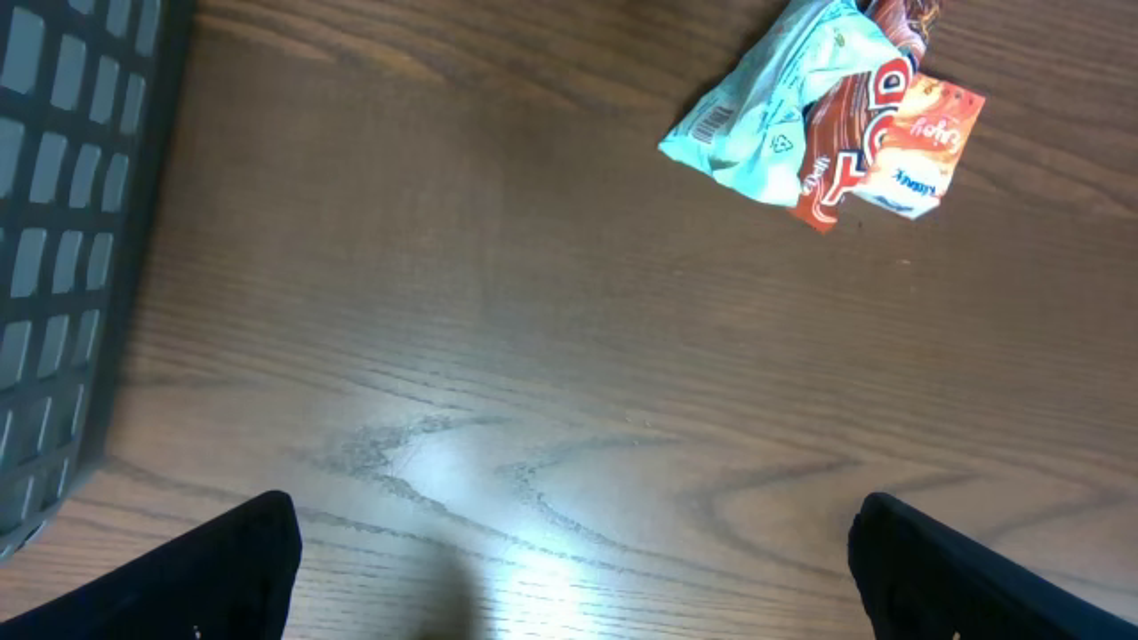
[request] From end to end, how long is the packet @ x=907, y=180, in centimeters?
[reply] 7.1
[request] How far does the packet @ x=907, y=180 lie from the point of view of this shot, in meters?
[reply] 0.315
